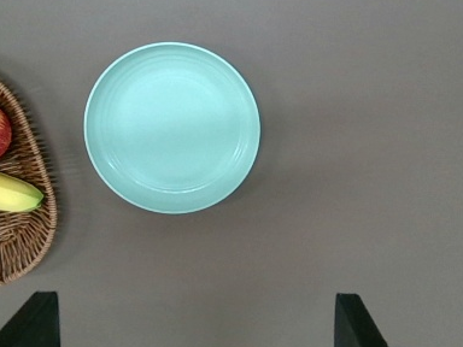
How wide should I open the fingers to get around the plate @ x=171, y=115?
197 millimetres
